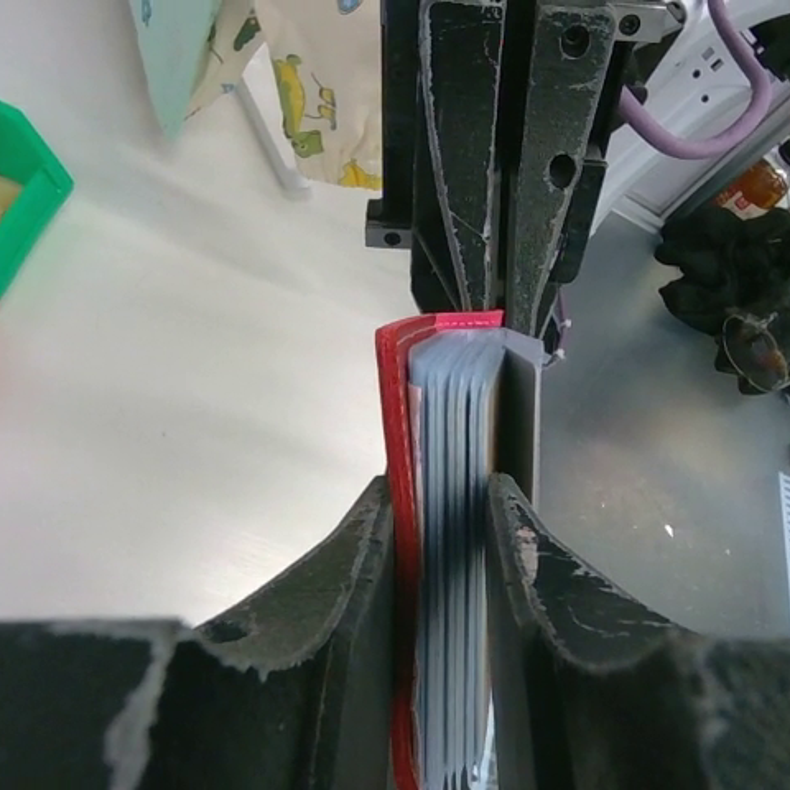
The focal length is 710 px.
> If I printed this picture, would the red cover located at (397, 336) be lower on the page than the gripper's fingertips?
no
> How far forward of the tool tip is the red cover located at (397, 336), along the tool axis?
22 millimetres
